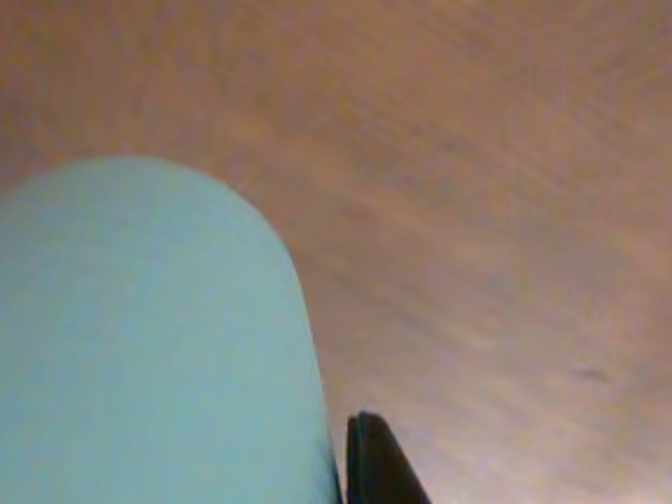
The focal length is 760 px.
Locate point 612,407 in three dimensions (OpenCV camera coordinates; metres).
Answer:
(0.092, 0.051, 0.256)

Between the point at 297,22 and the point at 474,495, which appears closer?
the point at 297,22

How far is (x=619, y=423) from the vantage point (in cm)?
25.7

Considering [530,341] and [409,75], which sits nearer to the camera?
[409,75]

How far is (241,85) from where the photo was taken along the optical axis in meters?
0.228

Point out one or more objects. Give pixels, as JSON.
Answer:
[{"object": "pale green cup", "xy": [36, 383]}]

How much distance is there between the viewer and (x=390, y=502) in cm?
7.1

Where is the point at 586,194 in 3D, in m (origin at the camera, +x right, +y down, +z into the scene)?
(0.079, -0.018, 0.237)

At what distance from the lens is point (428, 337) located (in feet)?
0.819

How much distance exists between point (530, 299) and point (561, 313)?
0.037ft

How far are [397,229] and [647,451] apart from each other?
0.377 feet

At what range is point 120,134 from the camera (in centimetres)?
23.2

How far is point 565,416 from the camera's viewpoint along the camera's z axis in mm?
257

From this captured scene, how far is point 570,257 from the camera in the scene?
0.794 ft

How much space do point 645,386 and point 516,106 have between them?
0.339 ft

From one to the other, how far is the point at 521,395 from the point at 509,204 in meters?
0.065

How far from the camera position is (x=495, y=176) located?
9.26 inches

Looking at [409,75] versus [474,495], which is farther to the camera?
[474,495]
